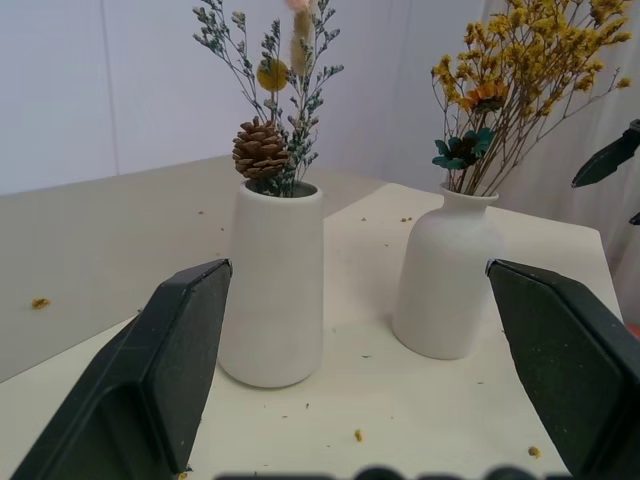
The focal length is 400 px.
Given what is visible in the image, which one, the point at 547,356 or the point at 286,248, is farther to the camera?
the point at 286,248

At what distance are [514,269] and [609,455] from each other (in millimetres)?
40

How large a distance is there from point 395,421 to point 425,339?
79mm

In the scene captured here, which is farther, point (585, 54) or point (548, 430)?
point (585, 54)

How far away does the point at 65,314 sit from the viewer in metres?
0.33

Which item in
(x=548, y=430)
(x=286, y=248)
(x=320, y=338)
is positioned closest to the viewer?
(x=548, y=430)

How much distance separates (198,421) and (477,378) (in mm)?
286

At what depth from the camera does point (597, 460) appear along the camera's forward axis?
0.214 feet

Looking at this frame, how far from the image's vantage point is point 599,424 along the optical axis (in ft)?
0.21

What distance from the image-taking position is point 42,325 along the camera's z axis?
31.6cm

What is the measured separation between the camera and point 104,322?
1.082 feet

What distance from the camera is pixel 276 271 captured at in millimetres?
242

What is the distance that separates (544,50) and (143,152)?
2.202 feet

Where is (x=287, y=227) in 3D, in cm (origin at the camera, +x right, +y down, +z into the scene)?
(-2.0, -0.8, 23.4)

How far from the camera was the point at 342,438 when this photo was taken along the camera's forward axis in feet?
0.81

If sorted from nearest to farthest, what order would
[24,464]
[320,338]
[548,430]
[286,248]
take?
[24,464]
[548,430]
[286,248]
[320,338]

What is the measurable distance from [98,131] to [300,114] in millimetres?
531

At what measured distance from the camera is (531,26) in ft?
0.80

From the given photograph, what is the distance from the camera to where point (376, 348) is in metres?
0.33

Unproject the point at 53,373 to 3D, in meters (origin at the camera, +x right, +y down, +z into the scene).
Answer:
(-0.186, 0.092, 0.270)

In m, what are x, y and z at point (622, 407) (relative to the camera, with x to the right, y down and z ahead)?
(0.047, 0.026, 0.060)

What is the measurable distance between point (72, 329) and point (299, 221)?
22.1 cm

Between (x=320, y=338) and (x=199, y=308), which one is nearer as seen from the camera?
(x=199, y=308)
